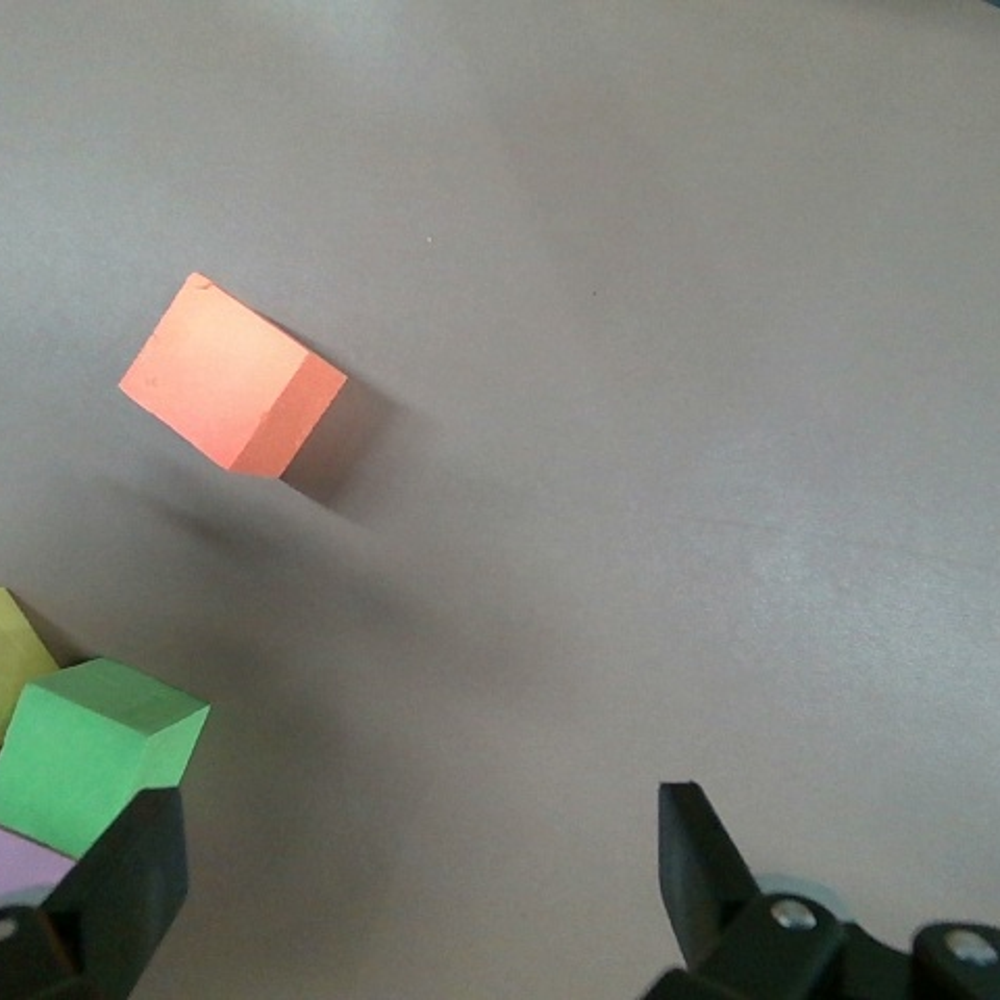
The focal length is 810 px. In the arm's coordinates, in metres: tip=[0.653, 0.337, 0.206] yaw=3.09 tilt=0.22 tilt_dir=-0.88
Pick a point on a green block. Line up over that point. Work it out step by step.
Green block: pixel (98, 734)
Spot straight below the gripper: (516, 655)
Error right in the picture ≈ -0.168 m
Error up in the picture ≈ -0.027 m
Picture right, in the arm's axes = (cos(yaw), sin(yaw)) = (cos(3.09), sin(3.09)) = (-0.999, 0.052)
Picture up, in the arm's axes = (-sin(yaw), cos(yaw)) = (-0.052, -0.999)
Move = error right × picture right + error up × picture up = -0.168 × (-0.999, 0.052) + (-0.027) × (-0.052, -0.999) = (0.169, 0.018) m
New position = tip + move = (0.653, 0.337) + (0.169, 0.018) = (0.822, 0.355) m
Distance to move = √(0.169² + 0.018²) = 0.170 m
Lined up before moving (within 0.02 m)? 0.170 ≥ 0.02, so no
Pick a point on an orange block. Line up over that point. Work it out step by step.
Orange block: pixel (217, 373)
Spot straight below the gripper: (516, 655)
Error right in the picture ≈ -0.114 m
Error up in the picture ≈ 0.120 m
Picture right, in the arm's axes = (cos(yaw), sin(yaw)) = (cos(3.09), sin(3.09)) = (-0.999, 0.052)
Picture up, in the arm's axes = (-sin(yaw), cos(yaw)) = (-0.052, -0.999)
Move = error right × picture right + error up × picture up = -0.114 × (-0.999, 0.052) + 0.120 × (-0.052, -0.999) = (0.108, -0.126) m
New position = tip + move = (0.653, 0.337) + (0.108, -0.126) = (0.761, 0.211) m
Distance to move = √(0.108² + (-0.126)²) = 0.166 m
Lined up before moving (within 0.02 m)? 0.166 ≥ 0.02, so no
